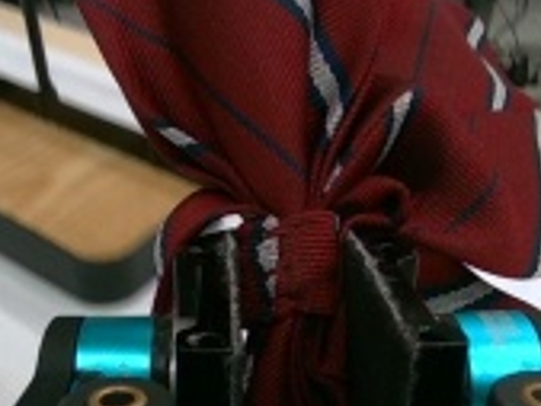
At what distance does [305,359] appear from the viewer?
0.098 meters

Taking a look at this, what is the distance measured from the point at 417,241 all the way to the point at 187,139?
3.8 cm

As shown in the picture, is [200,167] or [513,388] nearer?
[513,388]

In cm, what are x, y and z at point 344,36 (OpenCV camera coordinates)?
(1.0, -2.2, 9.8)

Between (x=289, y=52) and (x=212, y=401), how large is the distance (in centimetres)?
4.8

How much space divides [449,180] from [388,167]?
0.012 meters

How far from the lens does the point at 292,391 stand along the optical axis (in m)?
0.096

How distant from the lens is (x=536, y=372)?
0.074 metres

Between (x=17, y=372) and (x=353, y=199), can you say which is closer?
(x=353, y=199)

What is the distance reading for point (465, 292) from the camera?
0.356 feet

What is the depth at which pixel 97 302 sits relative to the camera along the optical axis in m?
0.305

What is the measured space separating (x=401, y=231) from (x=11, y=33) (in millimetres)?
529

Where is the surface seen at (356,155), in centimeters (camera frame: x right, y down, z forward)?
(1.3, -0.7, 10.5)

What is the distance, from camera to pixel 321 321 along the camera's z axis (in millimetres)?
100

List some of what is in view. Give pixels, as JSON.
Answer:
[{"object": "striped red bow tie", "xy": [340, 87]}]

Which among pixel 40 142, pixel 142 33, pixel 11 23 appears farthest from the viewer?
pixel 11 23

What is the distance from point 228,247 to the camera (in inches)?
3.96

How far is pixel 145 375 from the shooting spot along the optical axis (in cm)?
7.9
